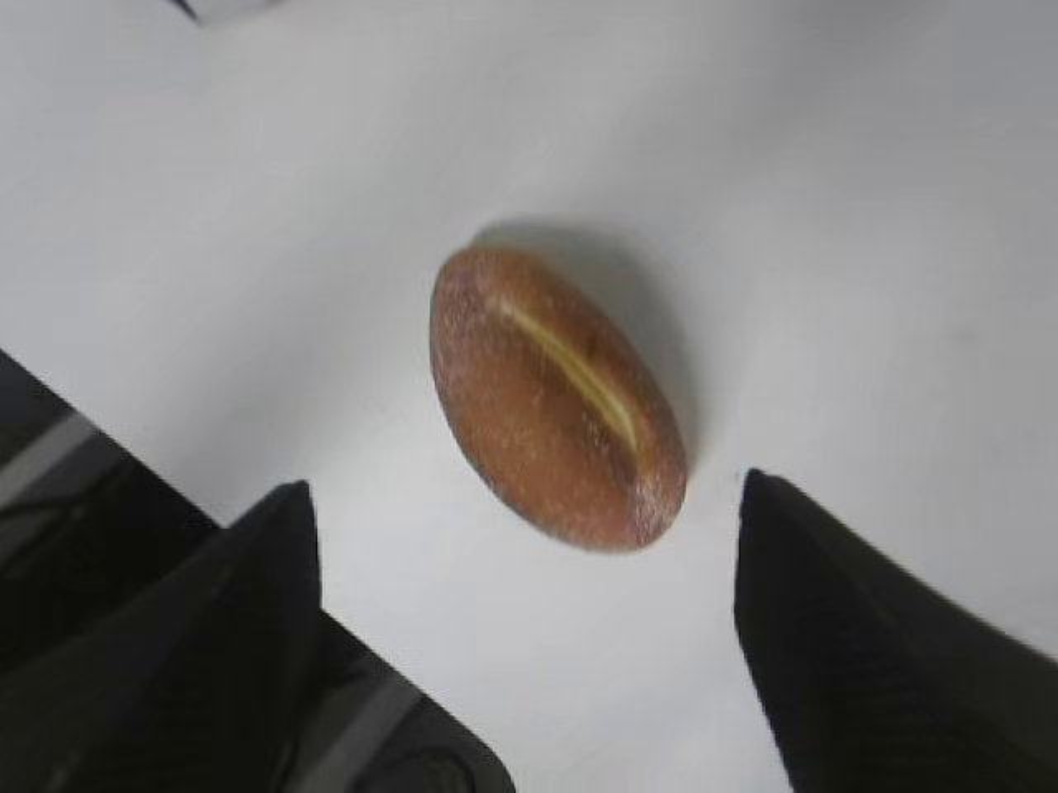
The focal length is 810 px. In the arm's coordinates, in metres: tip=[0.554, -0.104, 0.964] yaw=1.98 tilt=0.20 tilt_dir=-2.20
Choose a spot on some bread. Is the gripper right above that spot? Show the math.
Bread: at (557, 398)
Going straight down, the gripper lands at: (559, 350)
Error right in the picture ≈ 0.000 m
Error up in the picture ≈ -0.013 m
Picture right, in the arm's axes = (cos(yaw), sin(yaw)) = (cos(1.98), sin(1.98)) = (-0.398, 0.917)
Picture up, in the arm's axes = (-sin(yaw), cos(yaw)) = (-0.917, -0.398)
Move = error right · picture right + error up · picture up = 0.000 · (-0.398, 0.917) + (-0.013) · (-0.917, -0.398) = (0.012, 0.005) m
Target = tip + move = (0.554, -0.104) + (0.012, 0.005) = (0.566, -0.099) m
Length of the move = √(0.012² + 0.005²) = 0.013 m
Lined up (within 0.02 m)? 0.013 < 0.02, so yes
